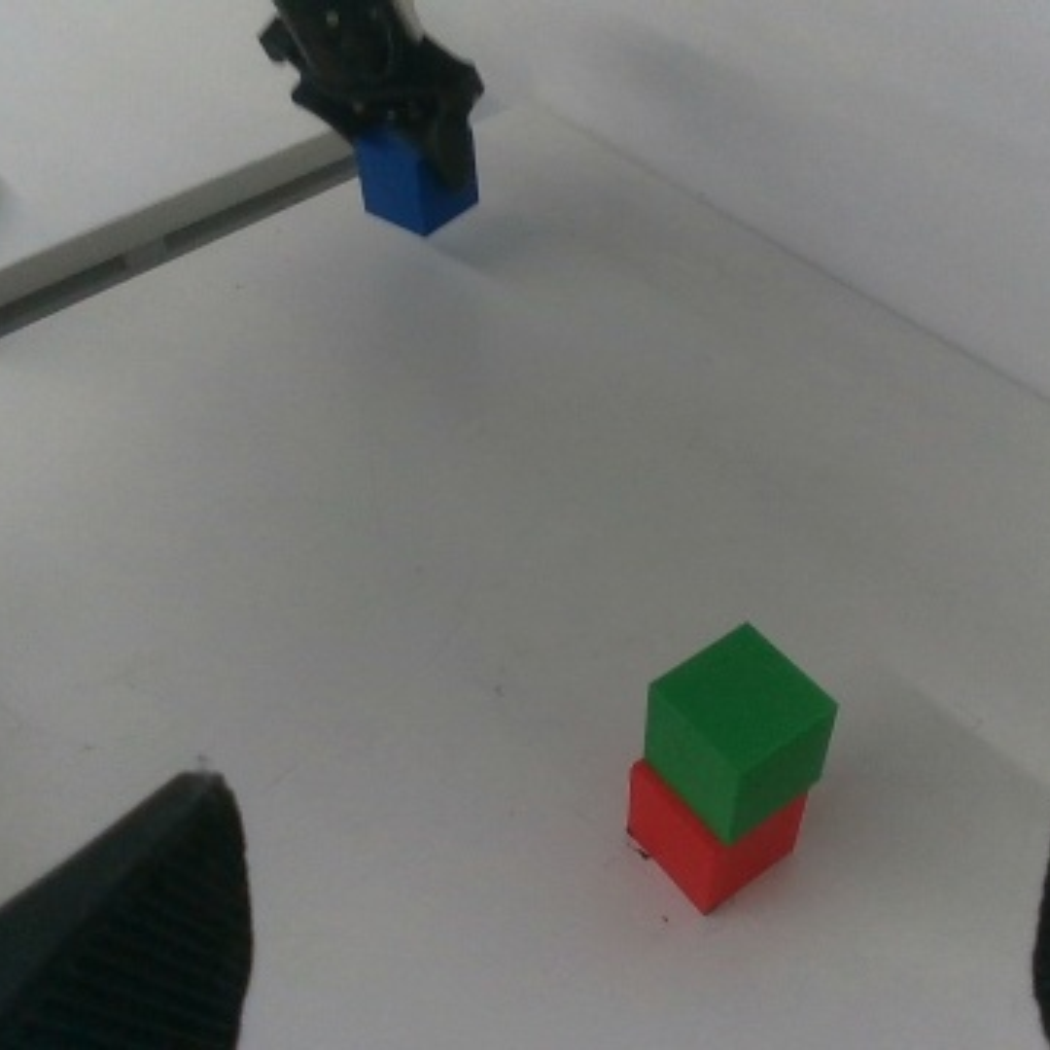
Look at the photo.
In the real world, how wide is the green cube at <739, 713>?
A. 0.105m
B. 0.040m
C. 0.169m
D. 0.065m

D. 0.065m

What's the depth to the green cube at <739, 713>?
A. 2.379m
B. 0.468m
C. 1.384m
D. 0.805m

B. 0.468m

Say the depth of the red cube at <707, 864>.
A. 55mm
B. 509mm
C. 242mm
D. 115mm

B. 509mm

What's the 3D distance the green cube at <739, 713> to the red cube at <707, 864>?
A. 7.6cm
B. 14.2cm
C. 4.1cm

A. 7.6cm

